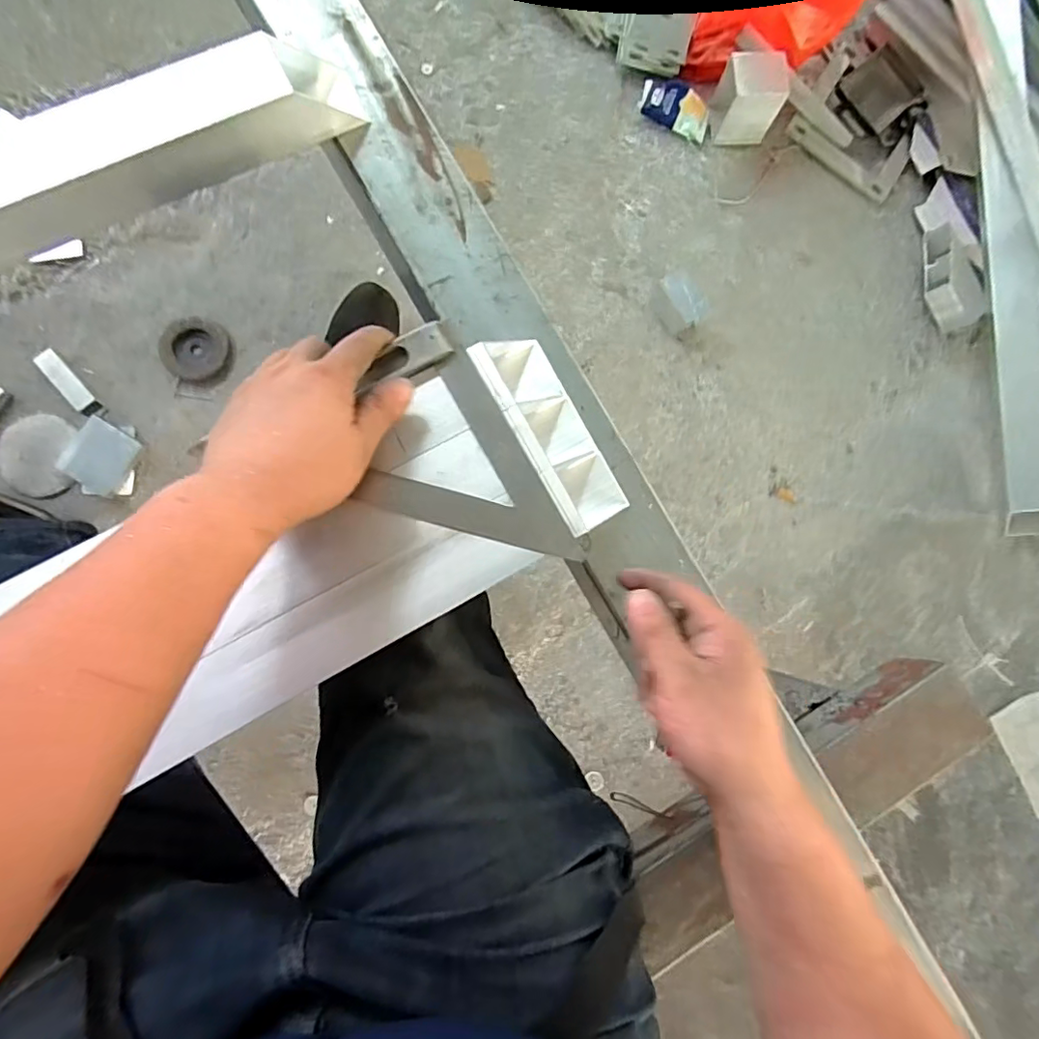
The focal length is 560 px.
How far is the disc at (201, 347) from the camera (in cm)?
82.2
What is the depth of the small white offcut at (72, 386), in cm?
80.4
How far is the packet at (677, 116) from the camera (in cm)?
92.4
